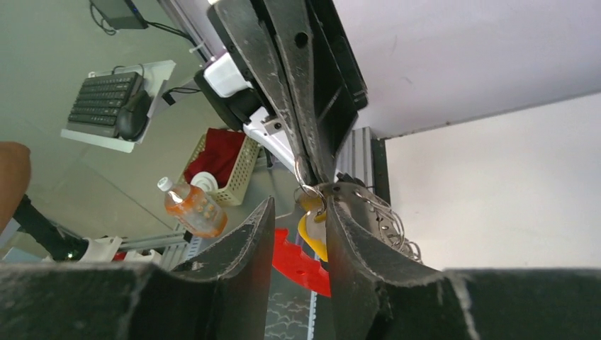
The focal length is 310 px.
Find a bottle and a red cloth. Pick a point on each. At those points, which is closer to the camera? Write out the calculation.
Bottle: at (191, 205), depth ≈ 70.9 cm
Red cloth: at (215, 159), depth ≈ 94.0 cm
Depths: 70.9 < 94.0
Closer: bottle
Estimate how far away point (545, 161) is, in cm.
57.8
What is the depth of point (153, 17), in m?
0.659
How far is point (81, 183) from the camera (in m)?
1.490
